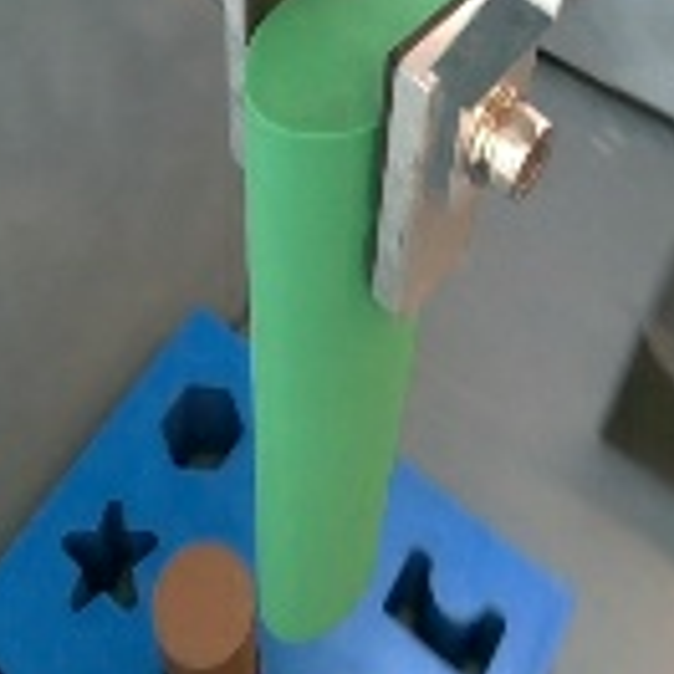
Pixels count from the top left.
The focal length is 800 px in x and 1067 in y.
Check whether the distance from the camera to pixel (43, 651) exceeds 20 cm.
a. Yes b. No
a
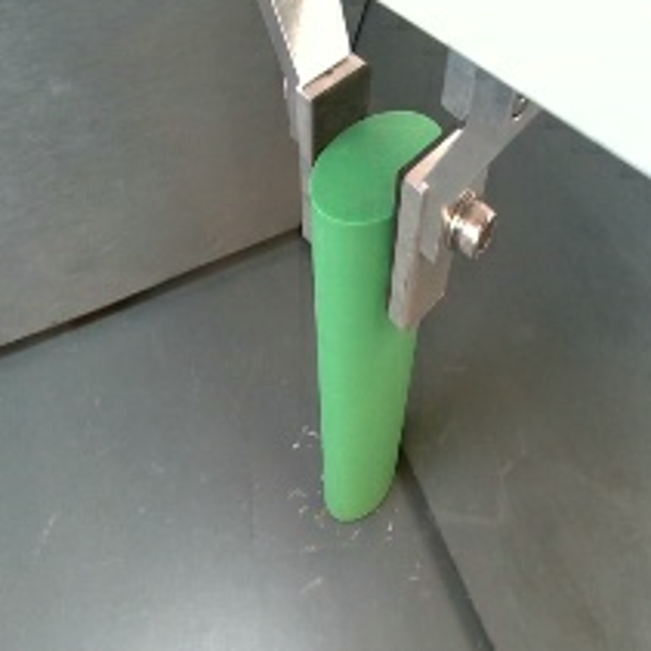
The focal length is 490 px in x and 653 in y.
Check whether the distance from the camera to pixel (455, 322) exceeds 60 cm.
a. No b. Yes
a
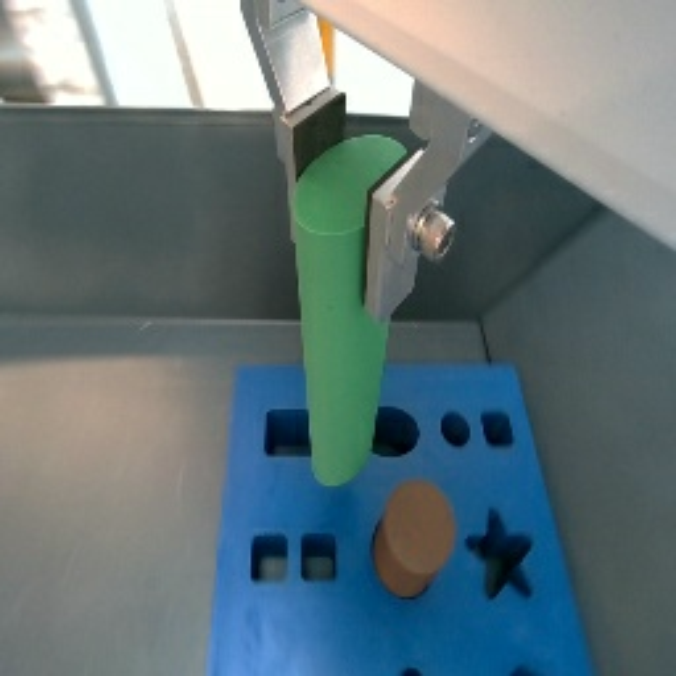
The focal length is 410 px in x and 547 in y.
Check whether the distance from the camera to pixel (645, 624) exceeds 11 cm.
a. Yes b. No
a
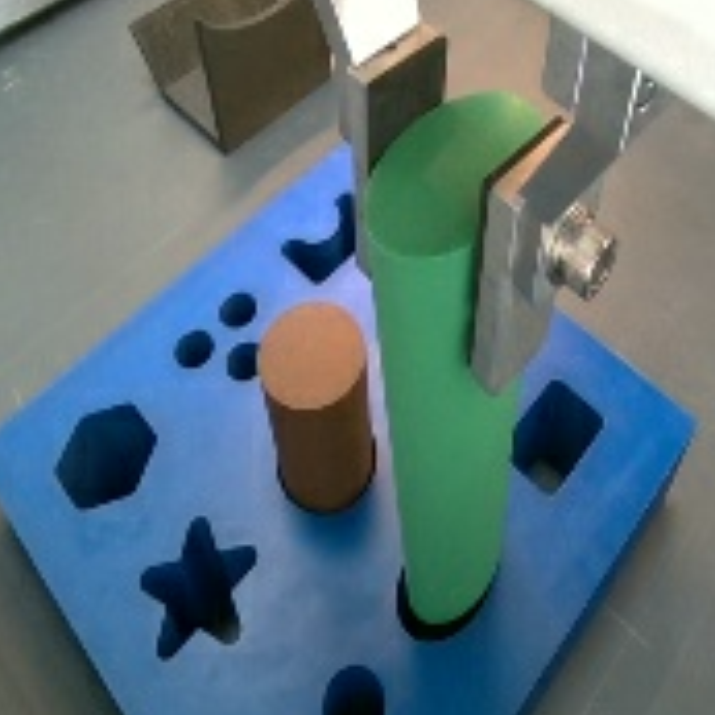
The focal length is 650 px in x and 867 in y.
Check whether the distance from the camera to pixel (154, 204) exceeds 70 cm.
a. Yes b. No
b
